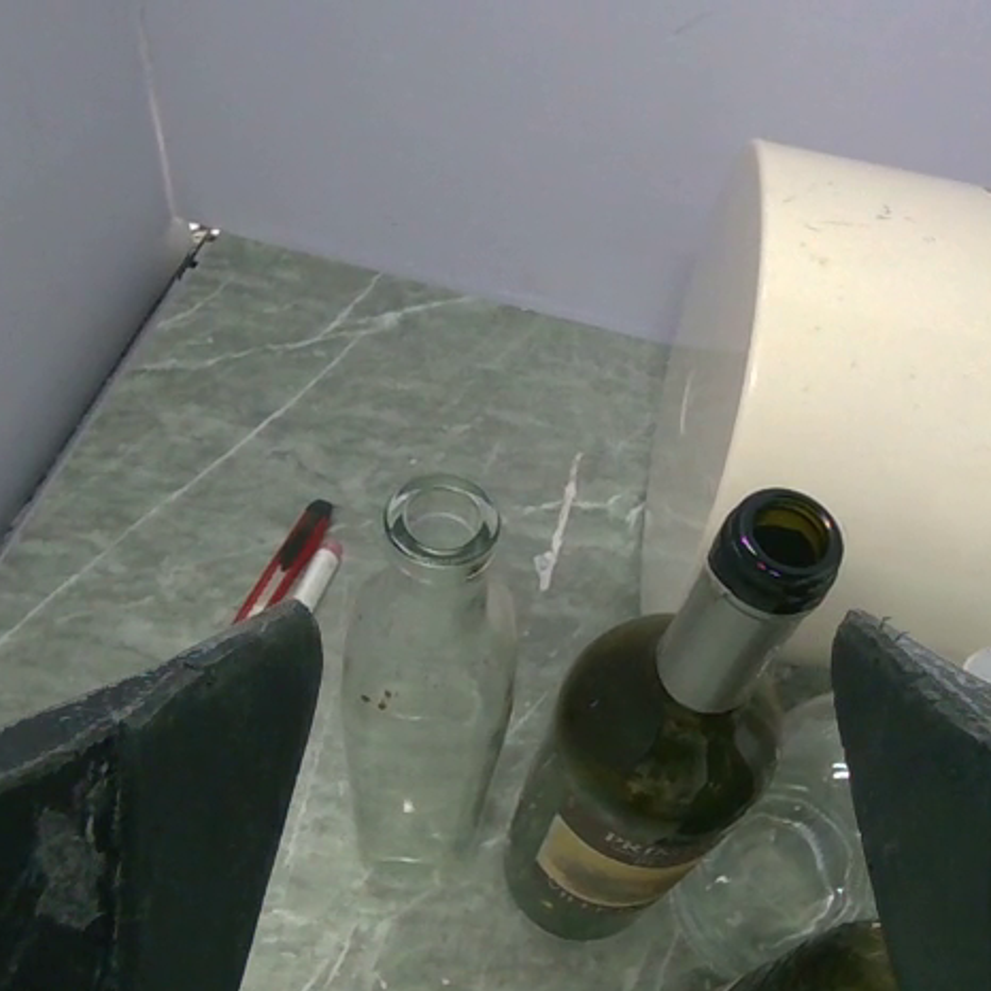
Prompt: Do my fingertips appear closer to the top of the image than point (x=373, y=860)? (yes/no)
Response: Yes.

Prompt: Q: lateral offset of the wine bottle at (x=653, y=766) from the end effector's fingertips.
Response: 0.019 meters to the right, more or less.

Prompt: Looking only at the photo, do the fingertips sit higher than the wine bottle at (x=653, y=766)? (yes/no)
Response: Yes.

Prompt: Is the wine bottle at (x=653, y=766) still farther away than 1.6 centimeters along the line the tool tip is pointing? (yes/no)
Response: yes

